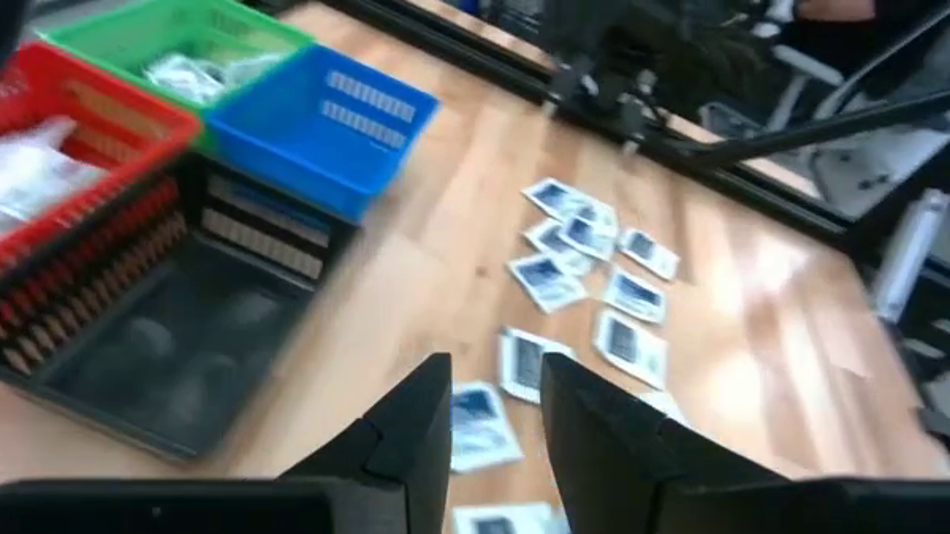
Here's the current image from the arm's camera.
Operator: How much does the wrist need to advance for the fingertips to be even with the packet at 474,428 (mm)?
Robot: about 147 mm
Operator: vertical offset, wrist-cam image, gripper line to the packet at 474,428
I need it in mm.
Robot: down 116 mm
